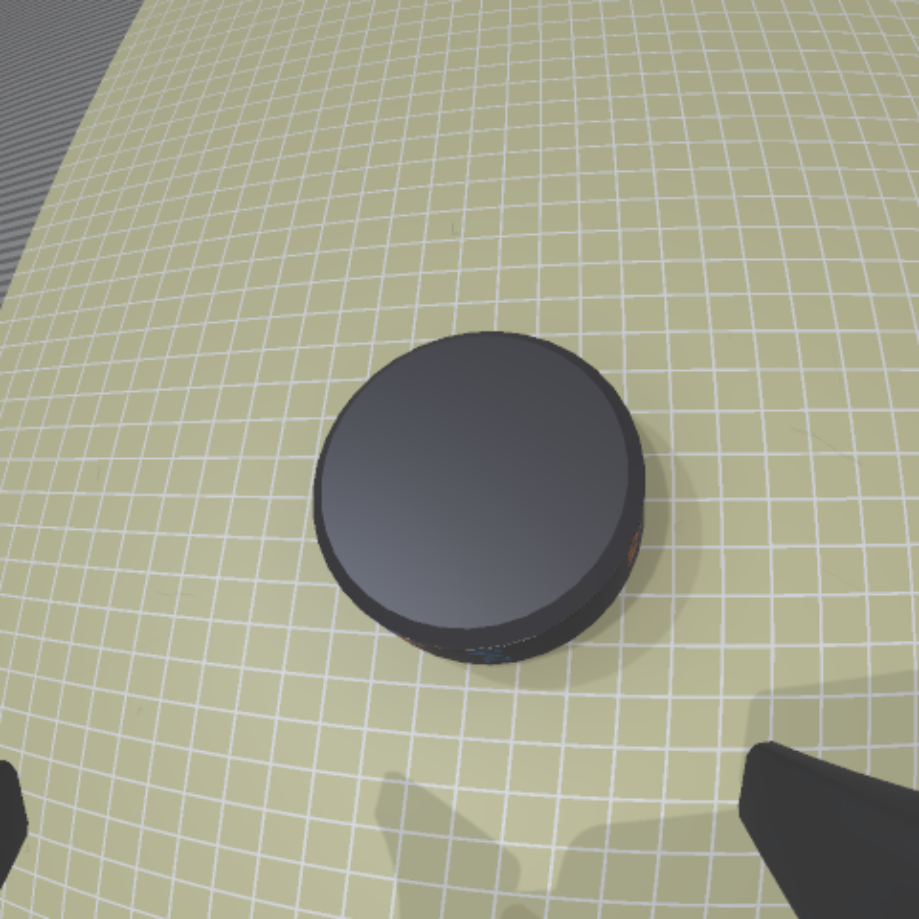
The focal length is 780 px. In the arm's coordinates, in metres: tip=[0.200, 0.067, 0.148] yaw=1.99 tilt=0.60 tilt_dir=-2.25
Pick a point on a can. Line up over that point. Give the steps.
Can: pixel (483, 496)
Spot straight below the gripper: (498, 798)
Offset right in the picture ≈ 0.006 m
Offset up in the picture ≈ 0.071 m
Picture right, in the arm's axes = (cos(yaw), sin(yaw)) = (cos(1.99), sin(1.99)) = (-0.407, 0.913)
Picture up, in the arm's axes = (-sin(yaw), cos(yaw)) = (-0.913, -0.407)
Move = offset right · picture right + offset up · picture up = 0.006 · (-0.407, 0.913) + 0.071 · (-0.913, -0.407) = (-0.067, -0.023) m
Target = tip + move = (0.200, 0.067) + (-0.067, -0.023) = (0.133, 0.044) m
Distance to move = √((-0.067)² + (-0.023)²) = 0.071 m
Lined up to begin with (within 0.02 m)? 0.071 ≥ 0.02, so no
